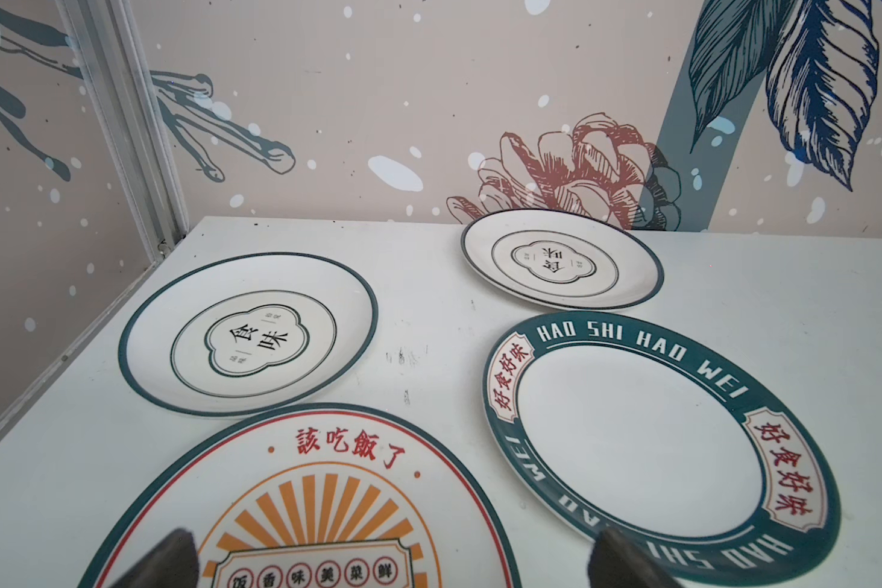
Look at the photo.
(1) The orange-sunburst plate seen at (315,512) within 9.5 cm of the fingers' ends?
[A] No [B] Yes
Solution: [A]
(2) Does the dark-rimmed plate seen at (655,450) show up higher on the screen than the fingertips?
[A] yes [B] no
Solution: [A]
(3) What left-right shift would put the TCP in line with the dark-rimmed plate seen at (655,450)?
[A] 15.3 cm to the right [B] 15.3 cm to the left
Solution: [A]
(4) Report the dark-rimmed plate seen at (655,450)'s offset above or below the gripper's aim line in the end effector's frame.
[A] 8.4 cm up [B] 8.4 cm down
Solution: [B]
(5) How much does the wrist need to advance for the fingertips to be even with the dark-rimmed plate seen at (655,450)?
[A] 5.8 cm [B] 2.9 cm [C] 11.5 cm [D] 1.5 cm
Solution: [C]
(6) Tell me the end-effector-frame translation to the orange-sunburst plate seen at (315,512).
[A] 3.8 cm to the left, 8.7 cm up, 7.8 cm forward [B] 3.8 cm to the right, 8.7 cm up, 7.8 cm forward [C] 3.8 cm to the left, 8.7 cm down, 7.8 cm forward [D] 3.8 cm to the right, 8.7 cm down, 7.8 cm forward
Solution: [C]
